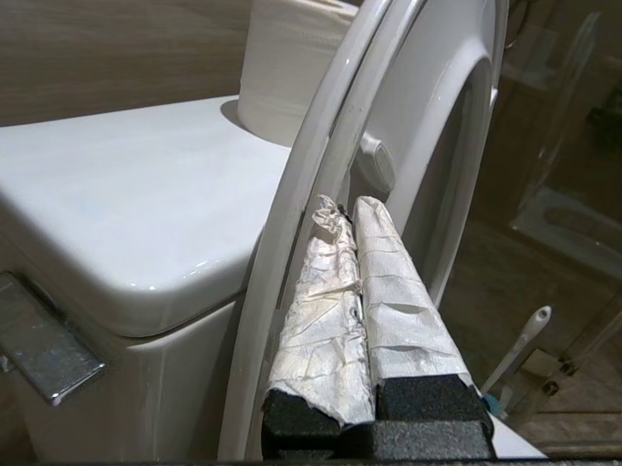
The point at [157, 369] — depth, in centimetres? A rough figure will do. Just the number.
19

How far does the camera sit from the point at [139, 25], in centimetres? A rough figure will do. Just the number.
37

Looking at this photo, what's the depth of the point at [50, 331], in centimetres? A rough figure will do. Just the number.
19

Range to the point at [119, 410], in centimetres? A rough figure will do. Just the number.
21

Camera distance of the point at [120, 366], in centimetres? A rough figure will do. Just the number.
19

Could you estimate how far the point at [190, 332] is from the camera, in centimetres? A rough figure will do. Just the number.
20

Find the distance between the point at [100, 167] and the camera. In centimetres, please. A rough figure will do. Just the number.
23

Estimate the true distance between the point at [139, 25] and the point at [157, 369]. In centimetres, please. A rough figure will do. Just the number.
32

